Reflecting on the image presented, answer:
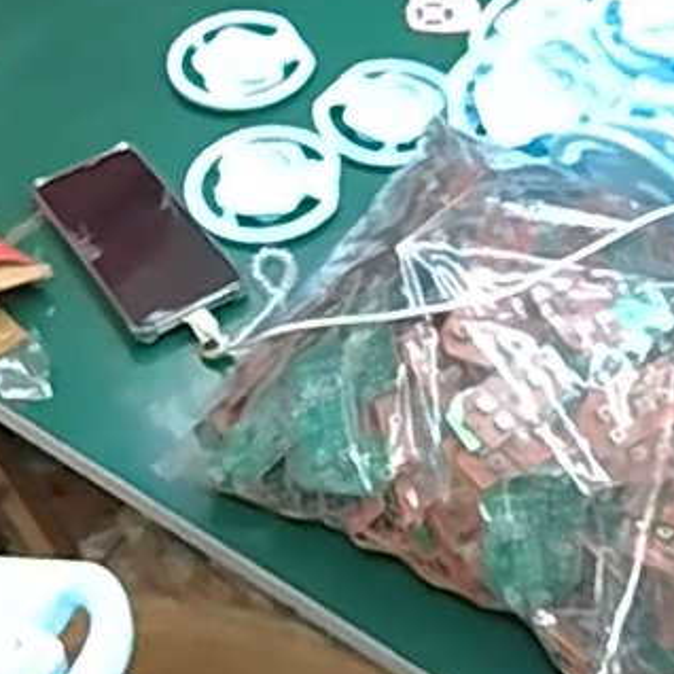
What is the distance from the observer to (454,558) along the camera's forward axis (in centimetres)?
58.6

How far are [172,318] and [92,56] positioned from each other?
270 mm

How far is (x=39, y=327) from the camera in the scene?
0.75 meters

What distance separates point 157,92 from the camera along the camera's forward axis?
0.87 meters

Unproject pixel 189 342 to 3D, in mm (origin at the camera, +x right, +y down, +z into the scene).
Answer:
(-90, 3, 748)

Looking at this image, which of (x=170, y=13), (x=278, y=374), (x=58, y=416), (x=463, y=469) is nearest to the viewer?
(x=463, y=469)

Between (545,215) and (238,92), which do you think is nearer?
(545,215)

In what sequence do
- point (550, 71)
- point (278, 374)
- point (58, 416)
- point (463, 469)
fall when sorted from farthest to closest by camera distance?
1. point (550, 71)
2. point (58, 416)
3. point (278, 374)
4. point (463, 469)

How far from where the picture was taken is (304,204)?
31.49 inches

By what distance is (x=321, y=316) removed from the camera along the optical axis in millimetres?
635

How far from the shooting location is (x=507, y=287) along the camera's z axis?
60.5 centimetres

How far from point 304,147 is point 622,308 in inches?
11.89

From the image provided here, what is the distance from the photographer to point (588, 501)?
56.5cm

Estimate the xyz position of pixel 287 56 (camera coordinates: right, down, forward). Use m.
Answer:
(-0.037, -0.207, 0.893)

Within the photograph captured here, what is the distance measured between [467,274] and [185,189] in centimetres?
26.6

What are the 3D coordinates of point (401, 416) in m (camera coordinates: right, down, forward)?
(0.031, 0.038, 0.595)

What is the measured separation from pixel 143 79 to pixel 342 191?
18.2 cm

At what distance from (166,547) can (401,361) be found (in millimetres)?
633

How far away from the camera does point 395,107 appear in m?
0.86

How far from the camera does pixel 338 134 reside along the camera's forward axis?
844 mm

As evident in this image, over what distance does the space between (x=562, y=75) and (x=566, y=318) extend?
0.25 m

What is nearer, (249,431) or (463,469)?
(463,469)

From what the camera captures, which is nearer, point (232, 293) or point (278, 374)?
point (278, 374)
